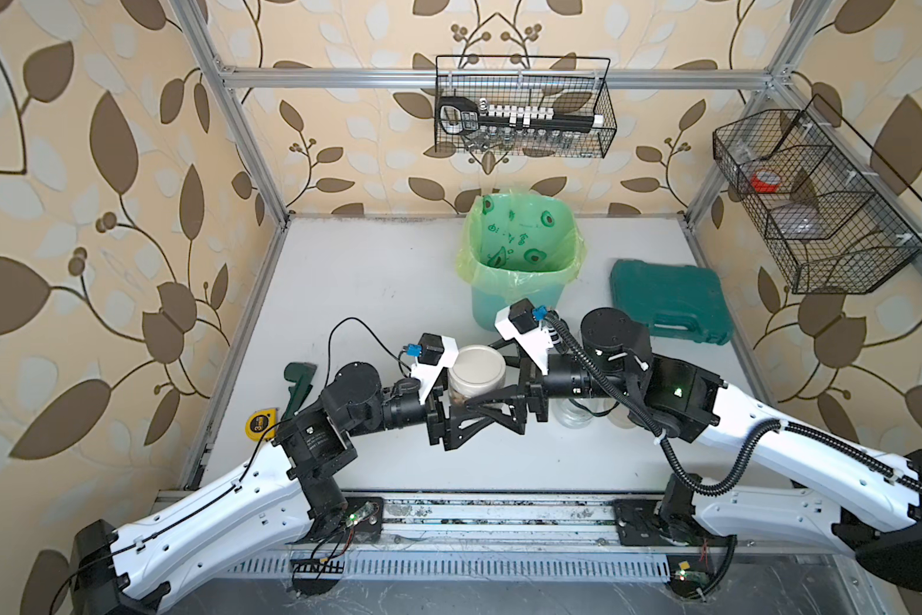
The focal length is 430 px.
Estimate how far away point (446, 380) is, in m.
0.65
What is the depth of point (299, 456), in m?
0.53
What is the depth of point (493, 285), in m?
0.80
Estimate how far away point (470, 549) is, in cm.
72.8
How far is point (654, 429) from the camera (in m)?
0.47
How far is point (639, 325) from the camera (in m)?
0.47
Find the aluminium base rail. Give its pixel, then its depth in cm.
(373, 519), 74.7 cm
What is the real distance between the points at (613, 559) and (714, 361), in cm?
47.4
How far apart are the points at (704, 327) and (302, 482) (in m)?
0.84
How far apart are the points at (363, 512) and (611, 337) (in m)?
0.56
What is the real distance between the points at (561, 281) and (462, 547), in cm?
48.5
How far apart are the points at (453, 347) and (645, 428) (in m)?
0.24
